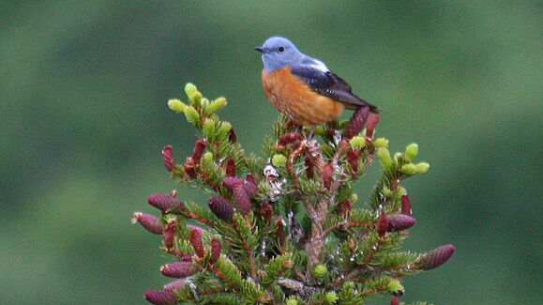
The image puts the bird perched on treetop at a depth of 2.1 meters.
